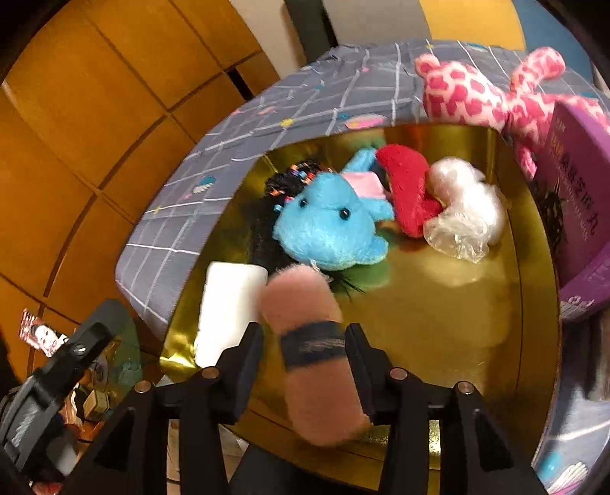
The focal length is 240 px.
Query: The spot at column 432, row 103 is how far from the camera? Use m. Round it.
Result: Approximately 0.16 m
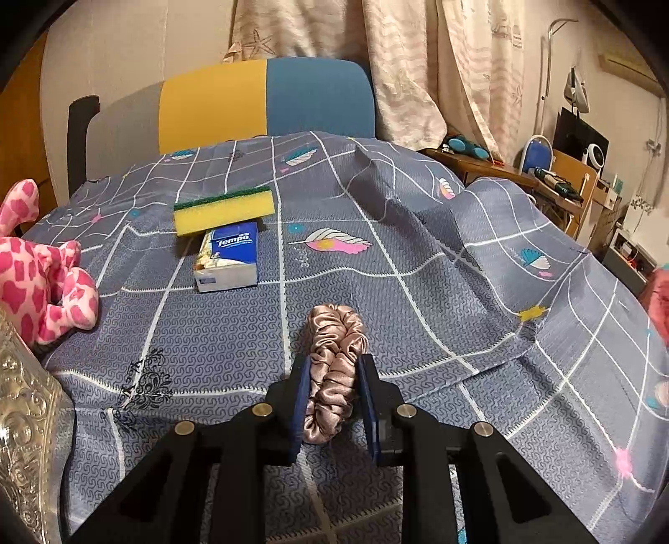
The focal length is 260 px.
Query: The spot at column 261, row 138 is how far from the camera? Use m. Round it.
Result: Approximately 0.60 m
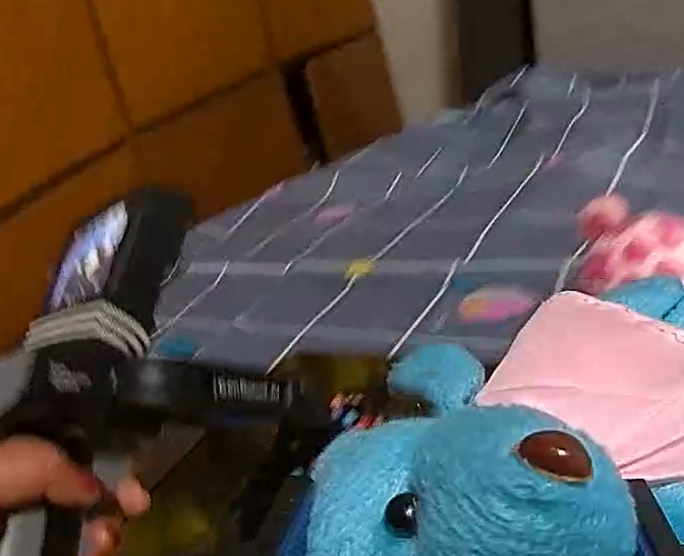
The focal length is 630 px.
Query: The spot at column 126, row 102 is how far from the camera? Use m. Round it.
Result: Approximately 0.98 m
